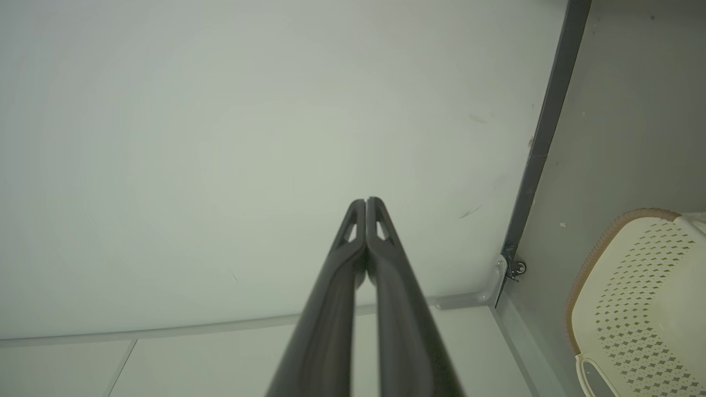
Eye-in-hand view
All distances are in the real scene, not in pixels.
| the spot at pixel 561,299 to the spot at pixel 182,321 dist | 107 cm |
| distance camera to the spot at pixel 72,177 | 55 cm |
| the spot at pixel 418,255 ↔ the spot at pixel 128,210 distance | 73 cm |
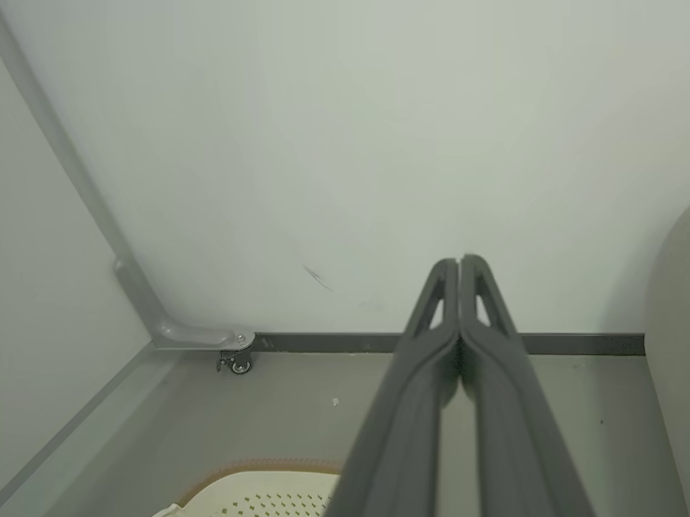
| the spot at pixel 75,90 to the spot at pixel 279,242 dist | 36 cm |
| distance camera to the spot at pixel 629,183 | 50 cm |
| the spot at pixel 251,297 ↔ the spot at pixel 227,281 distance | 5 cm |
